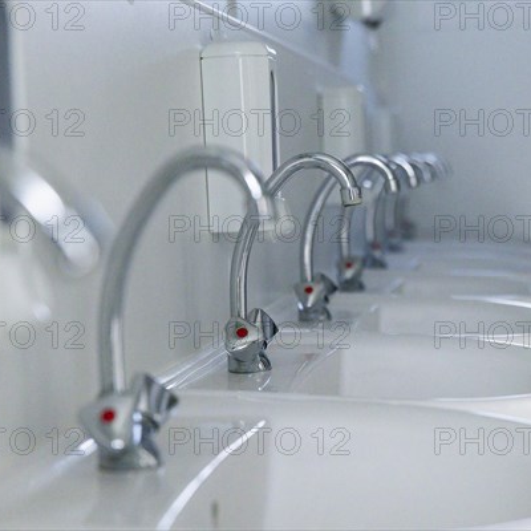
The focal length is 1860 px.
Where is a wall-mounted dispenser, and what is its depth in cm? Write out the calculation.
Pixel: (238, 117)
Opposite edges: (231, 230), (242, 41)
Size in pixels = sqrt((242 - 231)^2 + (230 - 41)^2) = 189 px
Actual size: about 22.6 cm
Distance from the camera = focal length * actual size / size in pixels = 1860 * 22.6 / 189 = 222.4 cm
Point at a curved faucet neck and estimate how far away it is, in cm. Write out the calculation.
Pixel: (134, 234)
Opposite edges: (102, 393), (219, 149)
Size in pixels = sqrt((219 - 102)^2 + (393 - 149)^2) = 271 px
Actual size: about 19.5 cm
Distance from the camera = focal length * actual size / size in pixels = 1860 * 19.5 / 271 = 133.8 cm
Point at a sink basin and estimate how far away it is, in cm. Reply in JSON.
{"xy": [421, 375], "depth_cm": 221.6}
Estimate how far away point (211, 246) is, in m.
2.32
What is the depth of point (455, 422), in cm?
169.0
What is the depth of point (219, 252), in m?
2.37
